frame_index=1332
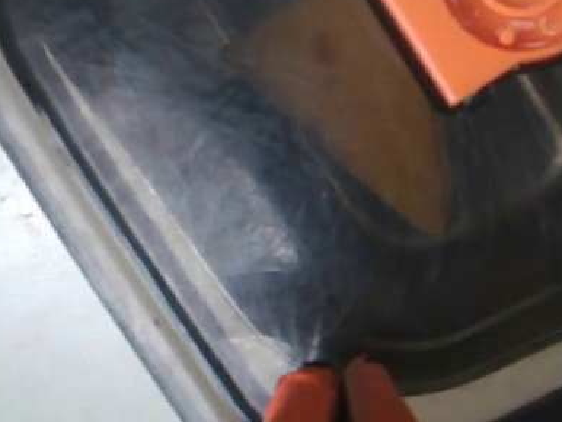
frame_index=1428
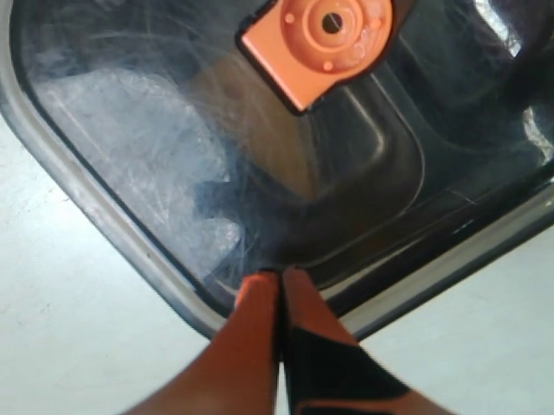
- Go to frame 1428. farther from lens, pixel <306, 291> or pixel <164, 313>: pixel <164, 313>
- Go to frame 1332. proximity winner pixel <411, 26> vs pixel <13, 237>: pixel <411, 26>
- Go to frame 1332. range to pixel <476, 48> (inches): 4.1
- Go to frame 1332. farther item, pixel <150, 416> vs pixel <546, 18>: pixel <150, 416>
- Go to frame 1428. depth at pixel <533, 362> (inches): 8.2
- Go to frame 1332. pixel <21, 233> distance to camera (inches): 9.5
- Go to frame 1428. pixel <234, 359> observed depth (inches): 2.9
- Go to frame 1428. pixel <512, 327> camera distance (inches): 8.1
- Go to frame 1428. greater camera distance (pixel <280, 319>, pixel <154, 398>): pixel <280, 319>
